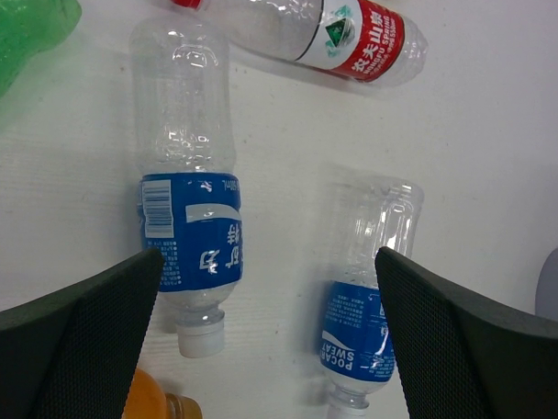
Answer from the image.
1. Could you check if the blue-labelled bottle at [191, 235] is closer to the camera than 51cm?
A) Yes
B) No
A
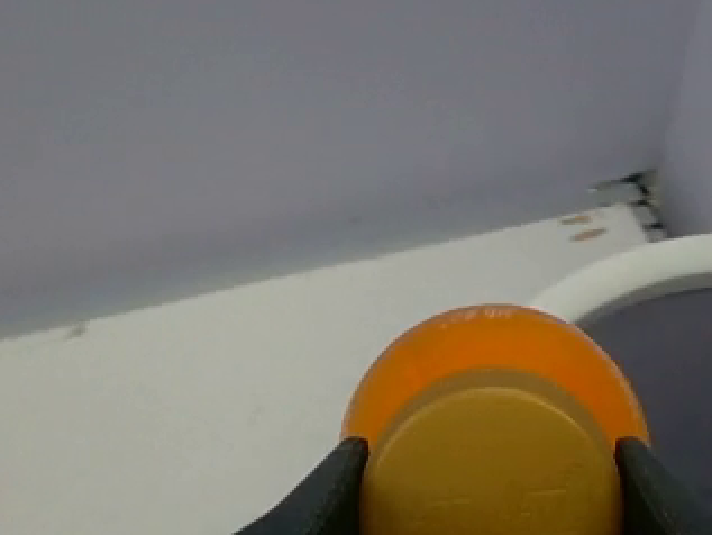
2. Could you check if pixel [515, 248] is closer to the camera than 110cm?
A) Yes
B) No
A
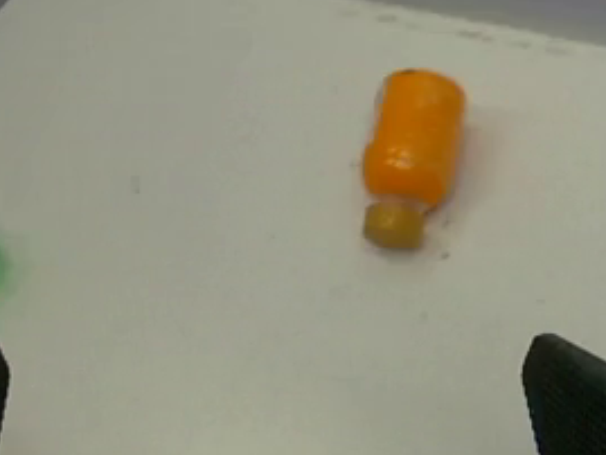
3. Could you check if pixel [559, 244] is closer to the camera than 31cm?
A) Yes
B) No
B
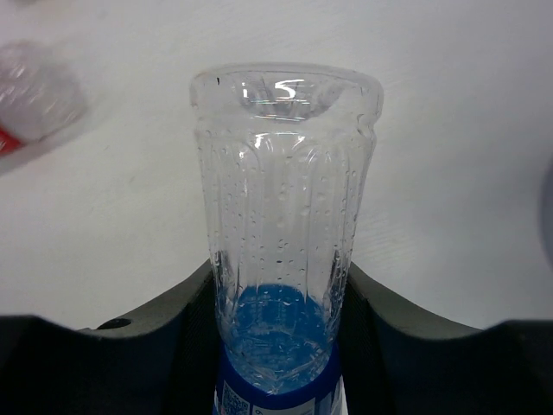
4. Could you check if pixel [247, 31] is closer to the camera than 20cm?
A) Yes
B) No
B
